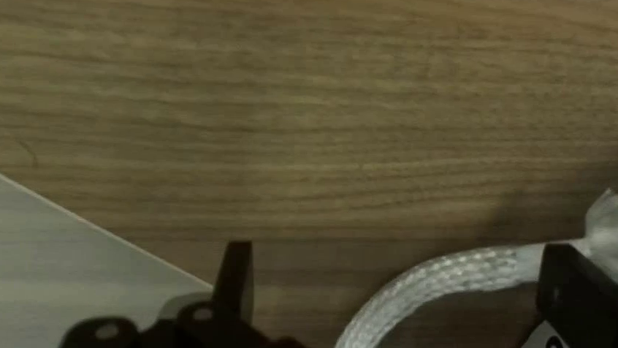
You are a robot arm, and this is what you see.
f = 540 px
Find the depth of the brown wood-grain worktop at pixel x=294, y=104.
15.0 cm
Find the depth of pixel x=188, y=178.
16.2 cm
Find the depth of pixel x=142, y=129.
14.9 cm
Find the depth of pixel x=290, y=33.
13.6 cm
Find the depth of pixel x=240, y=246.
14.9 cm
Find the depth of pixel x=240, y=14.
13.2 cm
